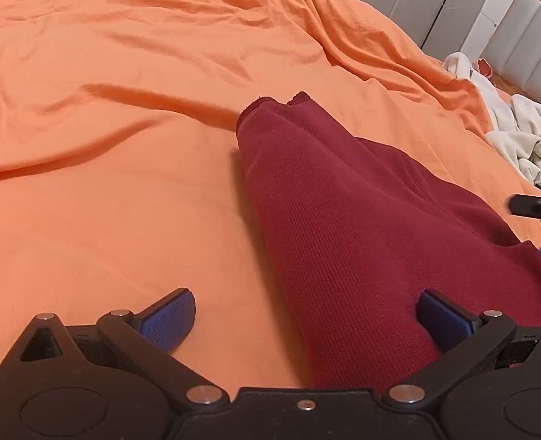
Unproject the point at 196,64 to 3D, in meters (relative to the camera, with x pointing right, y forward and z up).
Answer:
(-0.101, 0.414, 0.202)

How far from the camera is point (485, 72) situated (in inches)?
44.95

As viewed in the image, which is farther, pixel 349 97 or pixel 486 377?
pixel 349 97

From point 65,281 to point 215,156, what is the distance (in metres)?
0.158

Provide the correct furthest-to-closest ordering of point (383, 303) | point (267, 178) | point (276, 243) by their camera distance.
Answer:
point (267, 178), point (276, 243), point (383, 303)

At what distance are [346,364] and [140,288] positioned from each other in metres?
0.108

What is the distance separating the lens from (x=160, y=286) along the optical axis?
172 mm

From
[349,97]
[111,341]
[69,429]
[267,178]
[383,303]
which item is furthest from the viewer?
[349,97]

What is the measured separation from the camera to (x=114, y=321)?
9.6 centimetres

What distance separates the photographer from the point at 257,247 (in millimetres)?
212

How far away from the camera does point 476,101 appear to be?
0.664 m

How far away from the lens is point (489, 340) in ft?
0.244

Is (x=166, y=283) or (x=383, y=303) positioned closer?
(x=383, y=303)

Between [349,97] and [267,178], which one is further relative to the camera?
[349,97]

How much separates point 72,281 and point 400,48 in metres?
0.808

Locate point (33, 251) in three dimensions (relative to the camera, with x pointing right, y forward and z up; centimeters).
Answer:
(-13.1, 15.7, -1.8)

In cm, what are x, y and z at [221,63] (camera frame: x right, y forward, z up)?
(-7.2, 44.6, 21.8)

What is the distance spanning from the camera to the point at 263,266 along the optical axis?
0.662ft

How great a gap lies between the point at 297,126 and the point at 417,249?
12.7 centimetres

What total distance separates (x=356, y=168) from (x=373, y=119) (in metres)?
0.270

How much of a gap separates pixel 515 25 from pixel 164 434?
167.6 centimetres

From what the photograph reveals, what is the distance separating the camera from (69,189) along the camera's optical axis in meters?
0.200

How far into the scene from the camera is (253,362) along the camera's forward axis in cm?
15.4
